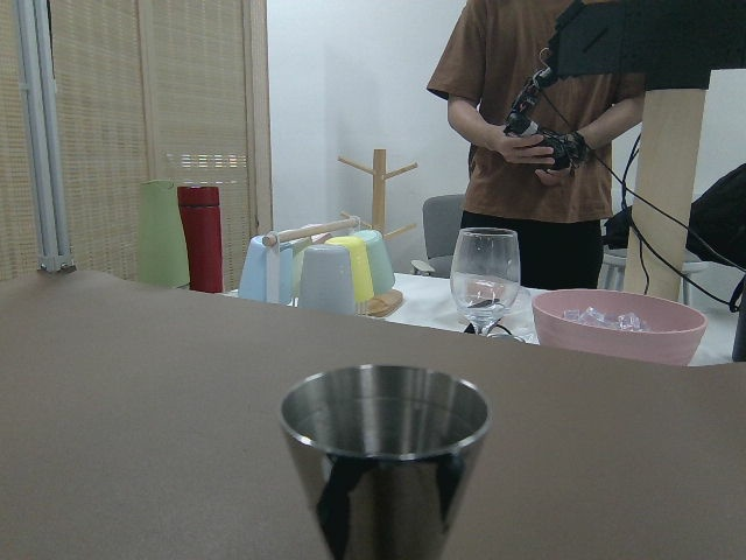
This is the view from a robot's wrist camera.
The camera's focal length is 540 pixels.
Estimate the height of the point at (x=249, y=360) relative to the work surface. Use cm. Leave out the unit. 0.0
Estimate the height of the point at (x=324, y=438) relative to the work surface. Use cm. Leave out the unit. 10.1
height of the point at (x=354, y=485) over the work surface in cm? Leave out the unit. 10.5
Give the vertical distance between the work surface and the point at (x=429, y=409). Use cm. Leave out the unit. 10.8
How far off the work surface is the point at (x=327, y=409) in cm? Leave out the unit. 10.8
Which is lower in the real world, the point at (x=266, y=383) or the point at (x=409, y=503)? point at (x=266, y=383)
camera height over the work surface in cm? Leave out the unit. 17.3
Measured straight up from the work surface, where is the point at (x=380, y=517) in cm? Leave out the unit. 9.6
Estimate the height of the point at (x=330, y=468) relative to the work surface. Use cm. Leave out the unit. 10.8
